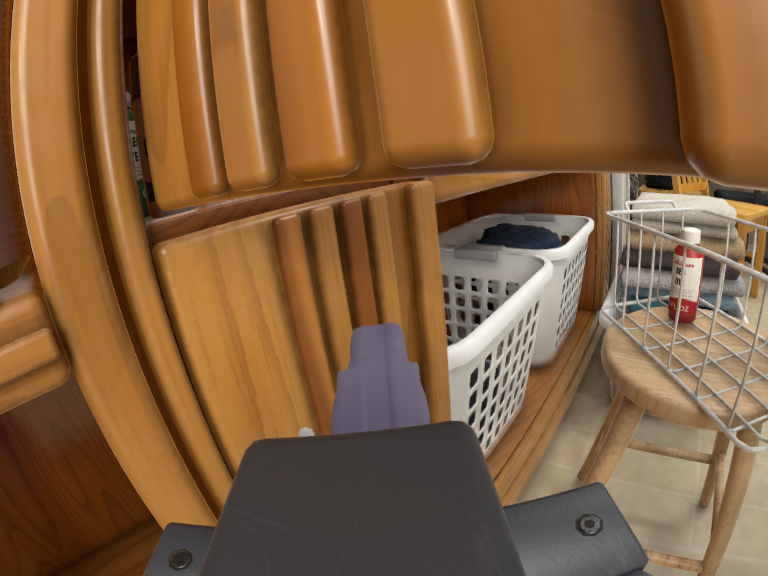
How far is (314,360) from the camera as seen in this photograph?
23.4cm

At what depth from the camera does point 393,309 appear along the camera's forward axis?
290 mm

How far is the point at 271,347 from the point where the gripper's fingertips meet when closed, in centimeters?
8.1

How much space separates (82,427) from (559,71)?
75.5cm

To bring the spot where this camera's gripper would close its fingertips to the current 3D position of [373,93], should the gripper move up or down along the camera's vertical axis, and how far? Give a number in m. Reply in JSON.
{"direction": "up", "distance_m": 0.058}

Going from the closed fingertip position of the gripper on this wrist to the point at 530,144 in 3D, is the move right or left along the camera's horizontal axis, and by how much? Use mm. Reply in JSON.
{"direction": "right", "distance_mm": 23}

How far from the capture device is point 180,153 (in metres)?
0.12

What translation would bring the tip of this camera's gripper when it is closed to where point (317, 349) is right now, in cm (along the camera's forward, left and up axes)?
(6.8, 3.9, -1.5)

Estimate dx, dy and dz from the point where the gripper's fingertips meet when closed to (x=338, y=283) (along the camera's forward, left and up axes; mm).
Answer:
(76, 26, 26)

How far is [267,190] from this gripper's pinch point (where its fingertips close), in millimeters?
91

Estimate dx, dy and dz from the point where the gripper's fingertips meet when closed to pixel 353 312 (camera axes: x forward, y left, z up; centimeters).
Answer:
(10.0, 1.9, 0.6)

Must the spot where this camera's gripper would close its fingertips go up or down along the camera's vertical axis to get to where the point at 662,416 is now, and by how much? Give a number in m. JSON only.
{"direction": "down", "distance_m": 0.116}

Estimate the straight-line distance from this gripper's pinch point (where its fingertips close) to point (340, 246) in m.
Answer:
0.10

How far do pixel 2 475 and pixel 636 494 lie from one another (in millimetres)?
1232

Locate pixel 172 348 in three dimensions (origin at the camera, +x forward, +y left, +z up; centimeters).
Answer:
(17.2, 10.5, -3.0)

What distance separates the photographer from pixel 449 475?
0.126 ft

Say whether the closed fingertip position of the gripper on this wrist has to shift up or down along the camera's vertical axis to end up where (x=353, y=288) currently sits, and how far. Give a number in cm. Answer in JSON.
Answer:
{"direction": "up", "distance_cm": 2.3}

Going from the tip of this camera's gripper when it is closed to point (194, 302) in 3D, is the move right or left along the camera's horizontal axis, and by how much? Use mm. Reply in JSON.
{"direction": "left", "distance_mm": 92}

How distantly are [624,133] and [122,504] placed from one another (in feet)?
2.80

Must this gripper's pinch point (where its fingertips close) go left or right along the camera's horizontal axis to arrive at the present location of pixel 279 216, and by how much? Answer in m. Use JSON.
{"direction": "left", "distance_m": 0.056}
